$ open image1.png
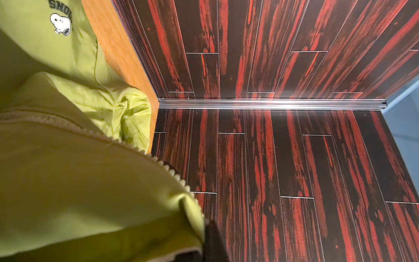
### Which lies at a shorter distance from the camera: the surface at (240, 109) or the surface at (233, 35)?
The surface at (233, 35)

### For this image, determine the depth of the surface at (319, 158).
Around 0.821 metres

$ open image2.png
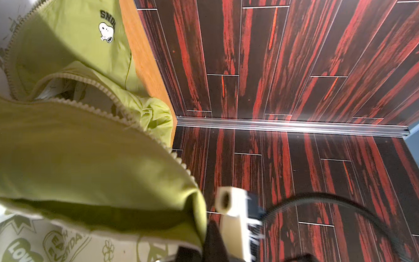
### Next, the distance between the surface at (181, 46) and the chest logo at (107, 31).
Around 0.327 metres

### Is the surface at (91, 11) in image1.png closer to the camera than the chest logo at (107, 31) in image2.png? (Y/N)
N

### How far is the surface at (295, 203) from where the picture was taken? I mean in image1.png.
Around 0.762 metres

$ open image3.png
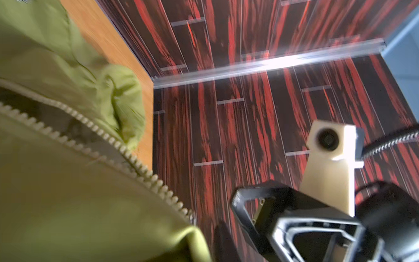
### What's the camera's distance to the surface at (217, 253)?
Around 0.082 metres

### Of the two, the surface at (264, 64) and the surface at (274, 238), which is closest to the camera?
The surface at (274, 238)

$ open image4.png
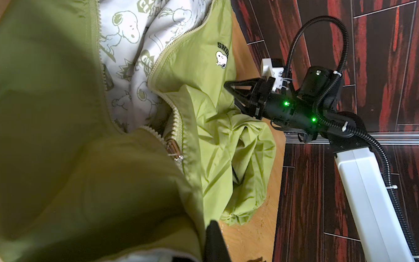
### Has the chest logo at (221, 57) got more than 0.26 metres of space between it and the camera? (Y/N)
Y

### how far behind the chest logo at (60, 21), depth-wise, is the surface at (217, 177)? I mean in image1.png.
Around 0.521 metres

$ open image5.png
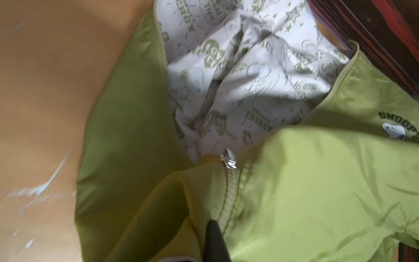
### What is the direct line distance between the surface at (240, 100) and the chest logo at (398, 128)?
Around 0.233 metres

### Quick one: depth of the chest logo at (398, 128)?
Around 0.306 metres

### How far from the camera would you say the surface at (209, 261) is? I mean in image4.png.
Around 0.073 metres

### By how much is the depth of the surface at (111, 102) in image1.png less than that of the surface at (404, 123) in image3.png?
0.351 metres

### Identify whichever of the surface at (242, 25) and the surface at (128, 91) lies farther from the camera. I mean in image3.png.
The surface at (242, 25)

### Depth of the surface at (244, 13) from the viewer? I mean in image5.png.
Around 0.282 metres

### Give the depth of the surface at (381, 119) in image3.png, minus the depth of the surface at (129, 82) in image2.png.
0.343 metres

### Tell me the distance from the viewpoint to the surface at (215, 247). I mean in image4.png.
Around 0.079 metres

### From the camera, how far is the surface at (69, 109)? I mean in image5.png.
Around 0.212 metres

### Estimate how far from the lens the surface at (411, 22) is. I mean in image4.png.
Around 0.488 metres

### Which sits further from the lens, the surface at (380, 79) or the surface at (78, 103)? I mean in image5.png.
The surface at (380, 79)

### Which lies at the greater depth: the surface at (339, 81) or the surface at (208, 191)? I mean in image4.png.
The surface at (339, 81)

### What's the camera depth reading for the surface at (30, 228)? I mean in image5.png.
Around 0.194 metres

